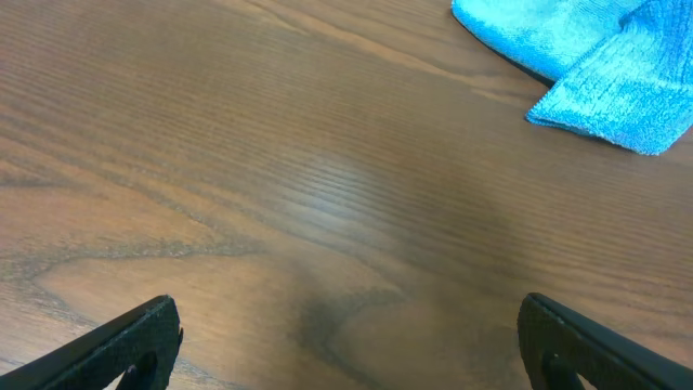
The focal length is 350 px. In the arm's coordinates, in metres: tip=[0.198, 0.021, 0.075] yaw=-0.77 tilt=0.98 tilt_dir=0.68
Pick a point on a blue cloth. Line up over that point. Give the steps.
Blue cloth: pixel (610, 47)
Going straight down, the gripper lands at: (310, 358)
Offset right in the picture ≈ 0.222 m
Offset up in the picture ≈ 0.225 m
Picture right, in the arm's axes = (cos(yaw), sin(yaw)) = (cos(-0.77), sin(-0.77)) = (0.718, -0.696)
Picture up, in the arm's axes = (-sin(yaw), cos(yaw)) = (0.696, 0.718)
Move = offset right × picture right + offset up × picture up = 0.222 × (0.718, -0.696) + 0.225 × (0.696, 0.718) = (0.316, 0.007) m
New position = tip + move = (0.198, 0.021) + (0.316, 0.007) = (0.514, 0.028) m
Distance to move = √(0.316² + 0.007²) = 0.316 m
Lined up already (within 0.02 m)? 0.316 ≥ 0.02, so no
